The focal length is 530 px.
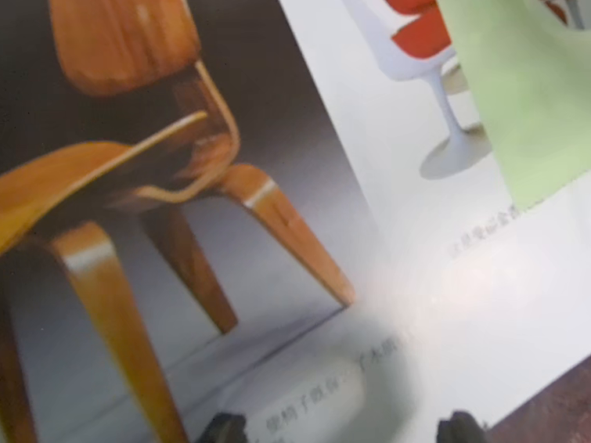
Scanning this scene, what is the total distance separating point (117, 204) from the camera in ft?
0.314

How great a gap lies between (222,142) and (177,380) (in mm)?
41

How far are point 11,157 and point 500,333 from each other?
10.0 cm

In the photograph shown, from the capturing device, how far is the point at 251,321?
104 mm

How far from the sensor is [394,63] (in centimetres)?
10.1

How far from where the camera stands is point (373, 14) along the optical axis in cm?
9.9

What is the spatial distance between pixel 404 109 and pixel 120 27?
55 mm

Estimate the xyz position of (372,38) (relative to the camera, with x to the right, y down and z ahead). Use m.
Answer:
(0.015, -0.034, 0.099)

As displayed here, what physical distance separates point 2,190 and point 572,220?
113 mm

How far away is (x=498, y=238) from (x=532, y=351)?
2.5 cm

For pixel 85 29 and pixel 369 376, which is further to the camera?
pixel 369 376

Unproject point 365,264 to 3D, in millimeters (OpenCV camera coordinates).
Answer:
(14, 7, 106)

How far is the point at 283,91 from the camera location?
0.098 meters

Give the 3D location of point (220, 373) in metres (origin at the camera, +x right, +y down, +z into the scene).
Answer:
(-0.013, 0.025, 0.104)

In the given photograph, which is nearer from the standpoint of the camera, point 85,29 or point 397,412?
point 85,29

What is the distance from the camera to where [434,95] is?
0.341 ft

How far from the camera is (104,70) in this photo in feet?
0.300

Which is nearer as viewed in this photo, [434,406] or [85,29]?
[85,29]

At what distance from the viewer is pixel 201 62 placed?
0.309 feet

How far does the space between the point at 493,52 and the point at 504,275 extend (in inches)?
1.76

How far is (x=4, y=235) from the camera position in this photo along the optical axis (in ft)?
0.306
